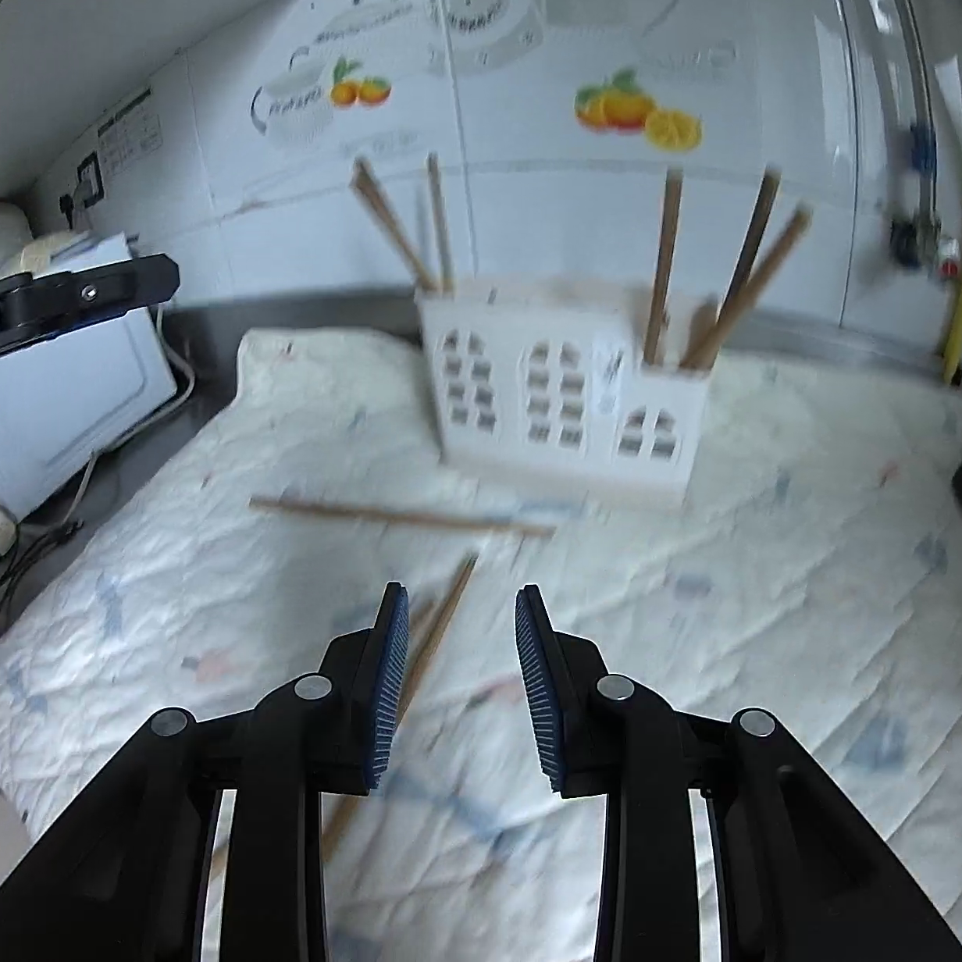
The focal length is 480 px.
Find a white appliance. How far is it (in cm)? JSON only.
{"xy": [52, 403], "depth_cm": 41.1}
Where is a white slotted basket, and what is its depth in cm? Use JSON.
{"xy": [546, 396], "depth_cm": 29.9}
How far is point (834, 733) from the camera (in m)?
0.165
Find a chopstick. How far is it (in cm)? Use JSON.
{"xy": [699, 354], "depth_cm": 23.9}
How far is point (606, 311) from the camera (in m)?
0.248
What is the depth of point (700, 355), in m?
0.240
